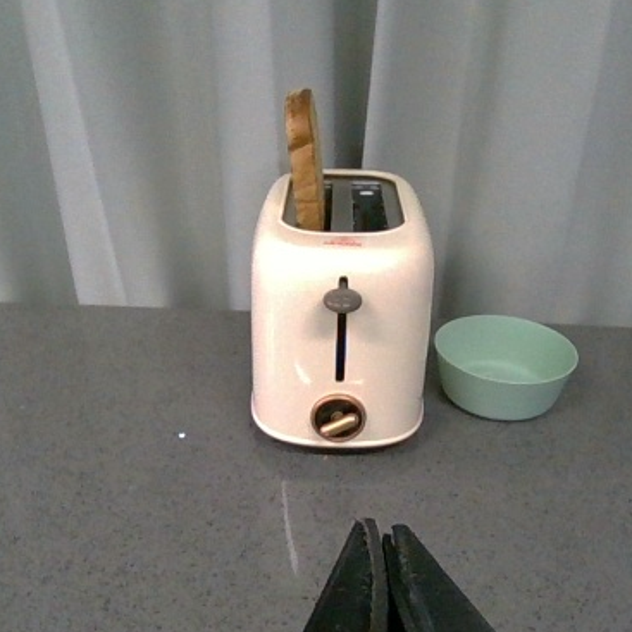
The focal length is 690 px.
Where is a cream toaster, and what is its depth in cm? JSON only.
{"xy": [343, 293], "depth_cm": 43.0}
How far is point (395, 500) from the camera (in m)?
0.485
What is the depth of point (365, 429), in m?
0.500
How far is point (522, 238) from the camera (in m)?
0.685
